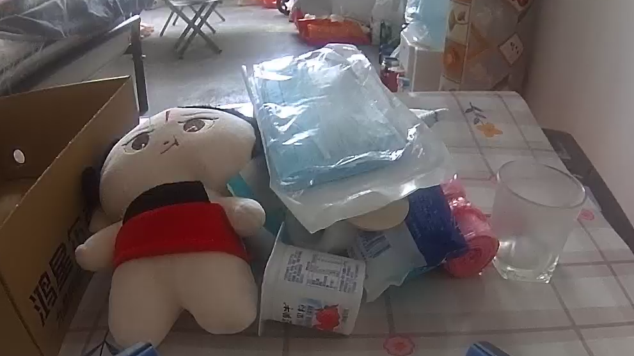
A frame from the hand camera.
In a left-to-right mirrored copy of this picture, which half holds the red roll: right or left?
left
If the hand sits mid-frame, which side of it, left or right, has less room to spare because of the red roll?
right
